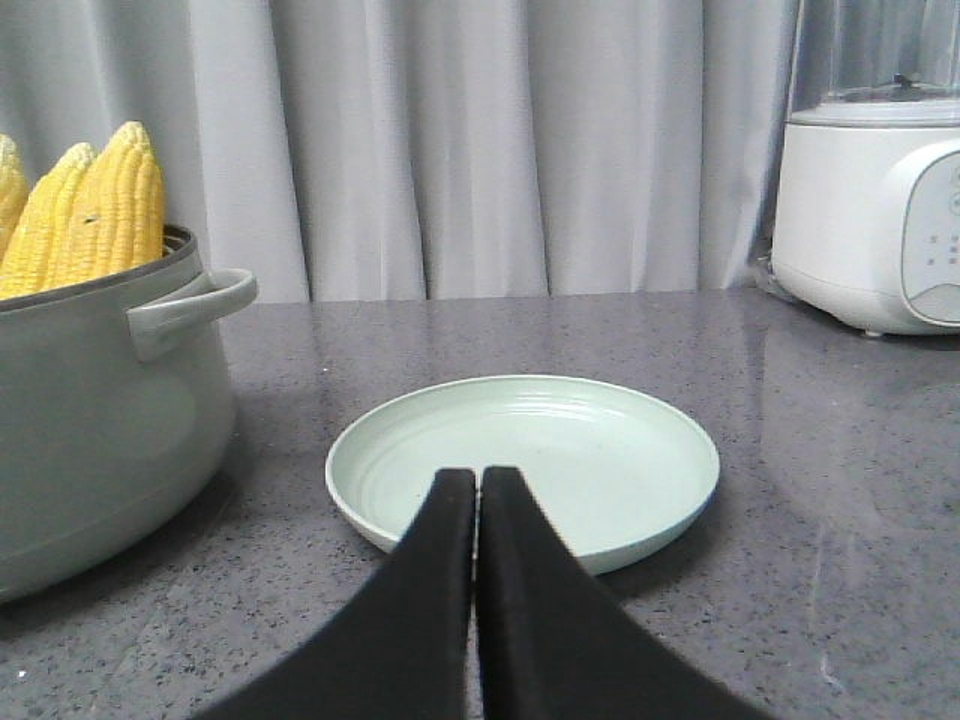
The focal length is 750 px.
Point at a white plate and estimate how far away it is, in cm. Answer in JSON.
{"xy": [621, 471], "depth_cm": 39.4}
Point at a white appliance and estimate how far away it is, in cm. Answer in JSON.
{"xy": [867, 198], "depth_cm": 55.7}
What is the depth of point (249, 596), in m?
0.323
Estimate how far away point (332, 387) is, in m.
0.551
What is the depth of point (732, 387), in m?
0.520
